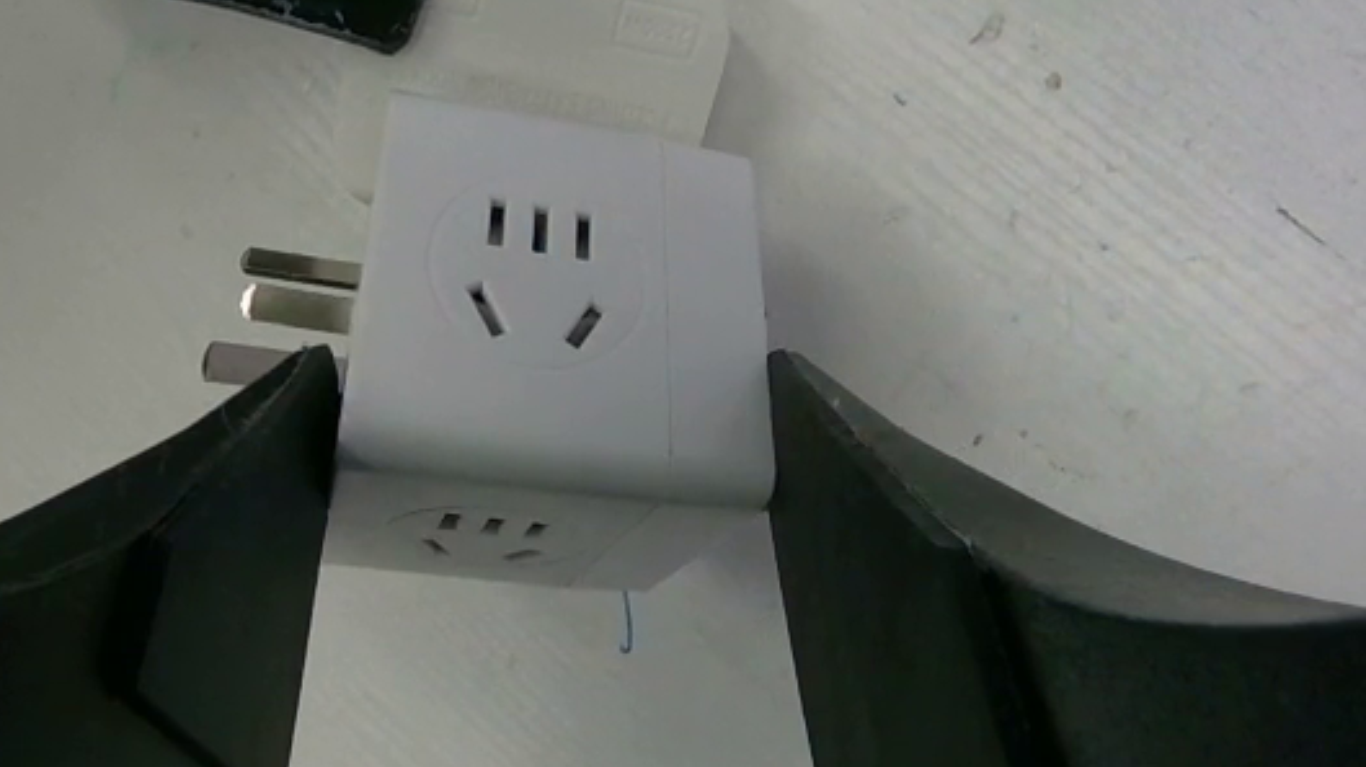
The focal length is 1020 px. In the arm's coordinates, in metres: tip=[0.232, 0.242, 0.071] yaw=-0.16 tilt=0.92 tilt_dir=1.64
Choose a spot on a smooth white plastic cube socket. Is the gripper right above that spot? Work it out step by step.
Smooth white plastic cube socket: pixel (546, 298)
Where the gripper would land: (550, 378)
Error right in the picture ≈ 0.003 m
Error up in the picture ≈ 0.012 m
Picture right, in the arm's axes = (cos(yaw), sin(yaw)) = (cos(-0.16), sin(-0.16)) = (0.987, -0.159)
Picture up, in the arm's axes = (-sin(yaw), cos(yaw)) = (0.159, 0.987)
Move = error right × picture right + error up × picture up = 0.003 × (0.987, -0.159) + 0.012 × (0.159, 0.987) = (0.005, 0.011) m
New position = tip + move = (0.232, 0.242) + (0.005, 0.011) = (0.237, 0.253) m
Length of the move = √(0.005² + 0.011²) = 0.012 m
Lined up (within 0.02 m)? 0.012 < 0.02, so yes
